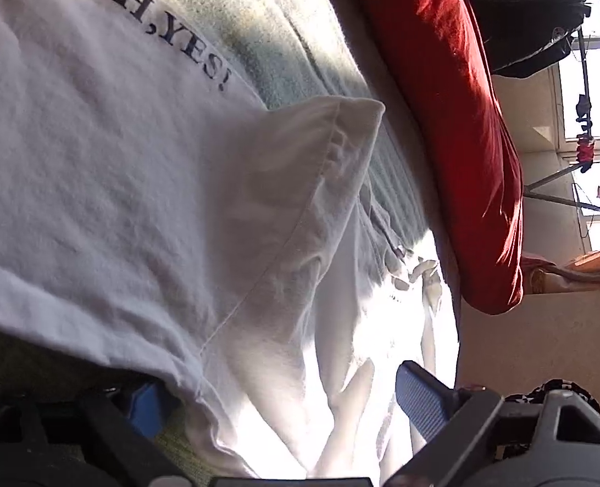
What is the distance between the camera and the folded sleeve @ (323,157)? 18.3cm
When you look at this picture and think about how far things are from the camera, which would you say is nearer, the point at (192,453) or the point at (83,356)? the point at (83,356)
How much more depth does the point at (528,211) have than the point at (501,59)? 99.3cm
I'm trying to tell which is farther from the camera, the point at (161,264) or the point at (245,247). the point at (245,247)
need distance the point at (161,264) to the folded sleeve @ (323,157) 8.8cm
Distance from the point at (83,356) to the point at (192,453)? 6.1cm
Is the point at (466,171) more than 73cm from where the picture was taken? no
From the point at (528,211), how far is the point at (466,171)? 190.0cm
